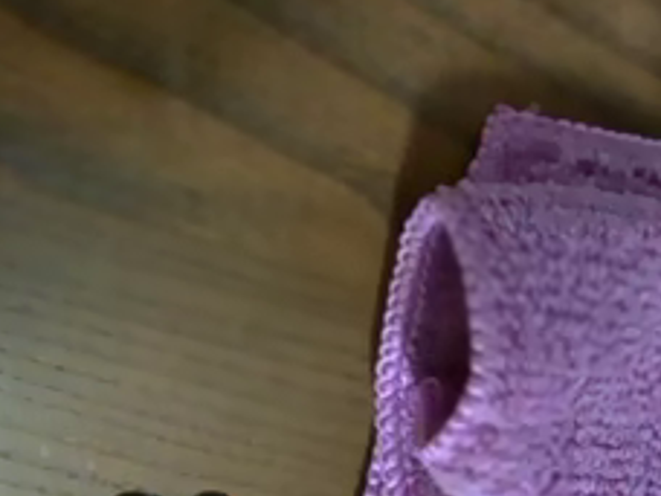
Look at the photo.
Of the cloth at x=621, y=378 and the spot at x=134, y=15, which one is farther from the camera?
That would be the cloth at x=621, y=378.
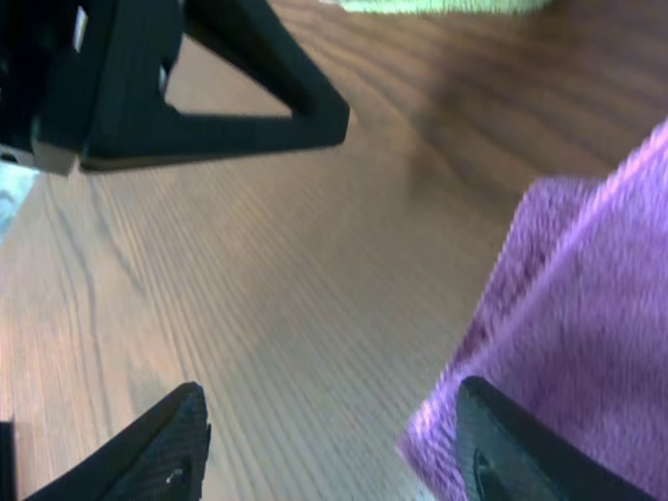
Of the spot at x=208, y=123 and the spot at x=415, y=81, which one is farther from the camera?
That would be the spot at x=415, y=81.
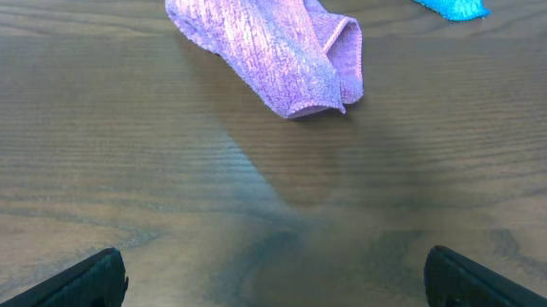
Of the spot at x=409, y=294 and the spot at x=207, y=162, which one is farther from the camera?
That would be the spot at x=207, y=162.
